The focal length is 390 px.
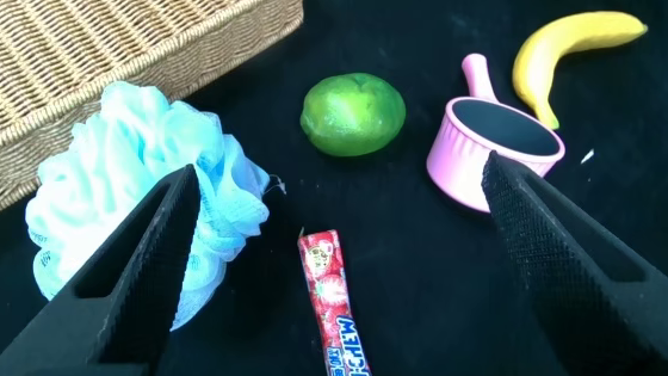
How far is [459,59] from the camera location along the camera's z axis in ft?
1.251

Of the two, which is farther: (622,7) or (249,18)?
(622,7)

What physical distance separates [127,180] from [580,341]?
181mm

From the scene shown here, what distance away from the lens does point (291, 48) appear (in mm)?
351

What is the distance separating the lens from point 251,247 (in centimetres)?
28.8

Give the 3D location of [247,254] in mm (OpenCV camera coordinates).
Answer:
(-65, 50, 286)

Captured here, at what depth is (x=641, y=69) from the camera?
422 mm

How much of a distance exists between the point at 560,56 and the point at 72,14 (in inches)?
17.45

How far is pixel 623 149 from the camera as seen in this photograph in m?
0.383

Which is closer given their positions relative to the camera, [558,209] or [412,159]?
[558,209]

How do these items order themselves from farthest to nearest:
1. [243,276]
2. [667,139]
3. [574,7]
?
[574,7] > [667,139] > [243,276]

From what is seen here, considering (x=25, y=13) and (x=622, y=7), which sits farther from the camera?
(x=622, y=7)

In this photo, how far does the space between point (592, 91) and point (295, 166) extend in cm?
31.4

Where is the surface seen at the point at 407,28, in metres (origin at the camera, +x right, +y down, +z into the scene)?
(0.072, -0.158, 0.382)

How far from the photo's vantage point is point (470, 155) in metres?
0.272

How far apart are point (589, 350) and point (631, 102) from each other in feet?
1.392

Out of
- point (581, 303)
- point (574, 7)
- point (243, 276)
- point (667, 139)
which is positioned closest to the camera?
point (581, 303)

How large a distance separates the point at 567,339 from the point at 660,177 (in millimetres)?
389

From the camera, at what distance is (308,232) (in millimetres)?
300

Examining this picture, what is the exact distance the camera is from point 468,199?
0.942 ft

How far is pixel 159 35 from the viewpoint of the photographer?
1.053 feet

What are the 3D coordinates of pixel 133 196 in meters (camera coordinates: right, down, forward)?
(-0.096, 0.004, 0.178)

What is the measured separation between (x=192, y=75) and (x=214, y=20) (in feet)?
0.166
